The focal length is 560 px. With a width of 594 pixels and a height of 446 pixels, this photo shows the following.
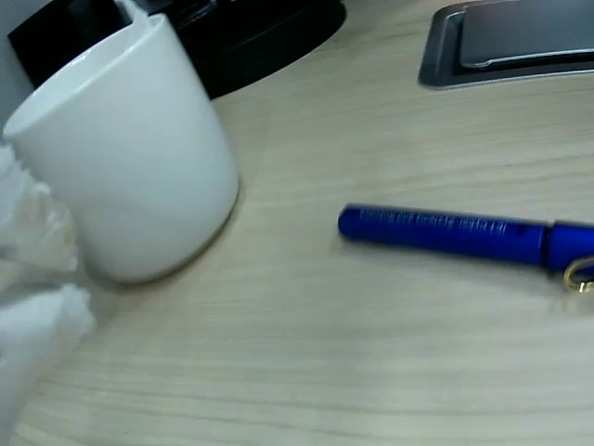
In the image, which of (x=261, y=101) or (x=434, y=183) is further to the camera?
(x=261, y=101)

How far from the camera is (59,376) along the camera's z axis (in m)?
0.192

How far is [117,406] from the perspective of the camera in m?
0.169

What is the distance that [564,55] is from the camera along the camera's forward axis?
0.717ft

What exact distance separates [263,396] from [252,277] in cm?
5.0

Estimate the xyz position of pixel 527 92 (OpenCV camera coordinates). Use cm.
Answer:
(8.5, -5.9, 20.7)

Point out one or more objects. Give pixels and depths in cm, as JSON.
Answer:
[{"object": "pen", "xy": [455, 231], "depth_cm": 15.5}, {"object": "mug", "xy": [131, 152], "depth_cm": 17.3}]

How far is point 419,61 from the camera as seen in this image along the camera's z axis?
0.858ft

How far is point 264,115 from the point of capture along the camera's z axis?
0.917 ft

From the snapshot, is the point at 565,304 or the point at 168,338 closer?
the point at 565,304

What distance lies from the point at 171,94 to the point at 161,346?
0.287 ft

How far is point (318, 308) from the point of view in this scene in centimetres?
16.7

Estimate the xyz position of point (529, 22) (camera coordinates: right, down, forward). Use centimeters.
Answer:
(11.0, -11.3, 25.2)

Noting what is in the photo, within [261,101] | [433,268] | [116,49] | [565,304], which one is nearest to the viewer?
[565,304]

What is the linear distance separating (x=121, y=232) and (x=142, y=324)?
35 mm

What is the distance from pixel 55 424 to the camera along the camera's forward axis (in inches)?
6.81

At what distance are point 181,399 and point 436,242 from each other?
0.301ft

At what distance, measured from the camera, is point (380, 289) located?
0.163 metres
